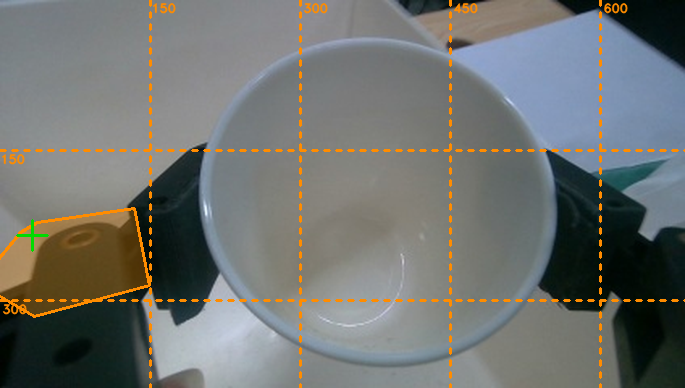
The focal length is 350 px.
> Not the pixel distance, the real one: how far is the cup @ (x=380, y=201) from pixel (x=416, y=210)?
1.6 cm
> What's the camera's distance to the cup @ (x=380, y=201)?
13.6 cm
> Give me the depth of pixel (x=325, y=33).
21.2 cm
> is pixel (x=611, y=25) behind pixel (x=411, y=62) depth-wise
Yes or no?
yes
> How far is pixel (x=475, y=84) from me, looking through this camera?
9.2 cm
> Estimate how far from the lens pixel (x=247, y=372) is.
19.9 cm
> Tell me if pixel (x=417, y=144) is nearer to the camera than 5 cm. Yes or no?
no
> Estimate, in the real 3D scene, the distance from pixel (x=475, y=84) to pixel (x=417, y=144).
2.6 cm
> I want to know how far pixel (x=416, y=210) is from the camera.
12.6 cm
